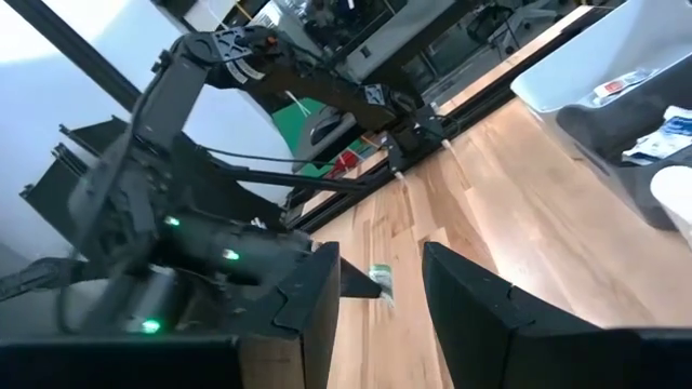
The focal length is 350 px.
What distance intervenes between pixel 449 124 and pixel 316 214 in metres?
0.354

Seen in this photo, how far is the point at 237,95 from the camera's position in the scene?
3.461 meters

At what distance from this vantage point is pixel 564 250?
0.338 meters

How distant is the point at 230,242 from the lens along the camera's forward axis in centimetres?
30.2

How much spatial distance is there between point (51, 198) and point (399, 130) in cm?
297.7

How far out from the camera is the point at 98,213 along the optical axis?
0.272m

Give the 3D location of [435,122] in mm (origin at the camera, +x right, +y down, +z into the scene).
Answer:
(167, -143, 701)

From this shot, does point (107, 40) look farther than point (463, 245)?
Yes

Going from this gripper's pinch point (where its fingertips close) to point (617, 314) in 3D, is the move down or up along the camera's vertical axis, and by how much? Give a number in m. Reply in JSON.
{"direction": "down", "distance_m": 0.075}

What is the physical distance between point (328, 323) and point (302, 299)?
0.057 ft

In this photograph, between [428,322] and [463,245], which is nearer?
[428,322]

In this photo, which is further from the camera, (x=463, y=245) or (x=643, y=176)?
(x=463, y=245)

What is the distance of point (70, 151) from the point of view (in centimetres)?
256.8

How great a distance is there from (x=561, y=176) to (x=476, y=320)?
40.9cm

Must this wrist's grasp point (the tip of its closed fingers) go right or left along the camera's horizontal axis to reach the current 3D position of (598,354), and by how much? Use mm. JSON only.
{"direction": "right", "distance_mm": 18}

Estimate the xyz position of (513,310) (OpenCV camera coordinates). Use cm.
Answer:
(2.9, 2.1, 6.3)

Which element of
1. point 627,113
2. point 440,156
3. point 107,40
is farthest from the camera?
point 107,40

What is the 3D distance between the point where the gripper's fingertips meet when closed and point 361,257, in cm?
47.6

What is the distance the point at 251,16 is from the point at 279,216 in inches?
118.40

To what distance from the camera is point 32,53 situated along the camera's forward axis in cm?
265.6

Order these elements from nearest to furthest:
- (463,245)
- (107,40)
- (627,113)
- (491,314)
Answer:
(491,314) → (627,113) → (463,245) → (107,40)

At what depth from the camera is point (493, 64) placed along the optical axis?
3.083m

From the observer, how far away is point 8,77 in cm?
254.5

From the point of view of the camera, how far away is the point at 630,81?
0.432 meters

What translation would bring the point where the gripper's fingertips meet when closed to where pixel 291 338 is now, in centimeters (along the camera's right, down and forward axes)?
(-2.0, 0.4, -5.5)

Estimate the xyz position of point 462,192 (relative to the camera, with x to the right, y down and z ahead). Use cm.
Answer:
(16.4, -0.2, 52.1)

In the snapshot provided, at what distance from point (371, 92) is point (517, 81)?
226mm
